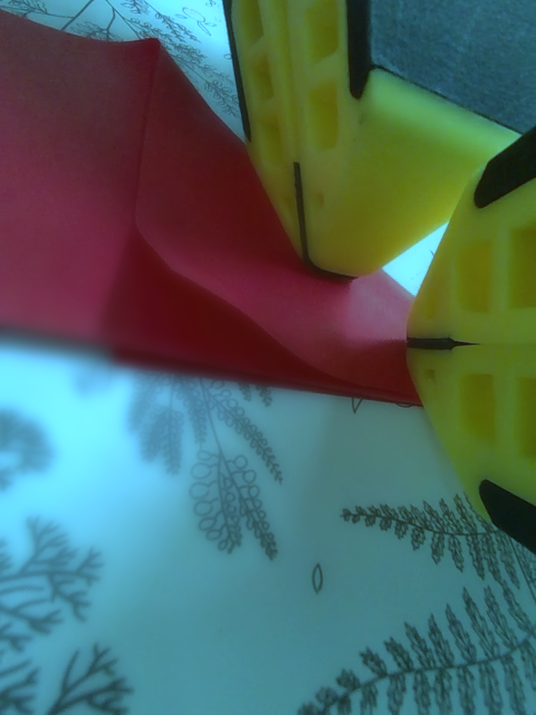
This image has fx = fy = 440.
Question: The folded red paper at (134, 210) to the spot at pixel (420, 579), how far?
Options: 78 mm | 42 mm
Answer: 78 mm

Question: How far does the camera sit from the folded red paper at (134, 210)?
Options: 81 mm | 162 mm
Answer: 81 mm

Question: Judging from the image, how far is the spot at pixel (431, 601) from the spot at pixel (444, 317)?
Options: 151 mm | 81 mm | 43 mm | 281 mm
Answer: 43 mm

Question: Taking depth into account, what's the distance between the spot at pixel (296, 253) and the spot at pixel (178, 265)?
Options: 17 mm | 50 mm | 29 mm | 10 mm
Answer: 29 mm

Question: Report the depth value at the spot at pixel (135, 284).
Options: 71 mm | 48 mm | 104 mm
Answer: 71 mm

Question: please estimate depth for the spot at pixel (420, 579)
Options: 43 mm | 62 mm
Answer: 62 mm

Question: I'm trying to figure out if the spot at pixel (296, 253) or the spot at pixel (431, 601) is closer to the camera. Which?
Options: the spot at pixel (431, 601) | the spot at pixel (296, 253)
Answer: the spot at pixel (431, 601)

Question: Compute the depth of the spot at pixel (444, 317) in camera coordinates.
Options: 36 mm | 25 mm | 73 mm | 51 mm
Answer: 73 mm

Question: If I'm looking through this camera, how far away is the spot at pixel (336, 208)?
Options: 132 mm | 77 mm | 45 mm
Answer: 77 mm

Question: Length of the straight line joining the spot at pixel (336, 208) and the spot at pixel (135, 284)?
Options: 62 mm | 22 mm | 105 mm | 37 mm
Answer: 37 mm

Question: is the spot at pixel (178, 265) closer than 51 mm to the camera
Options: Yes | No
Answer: No

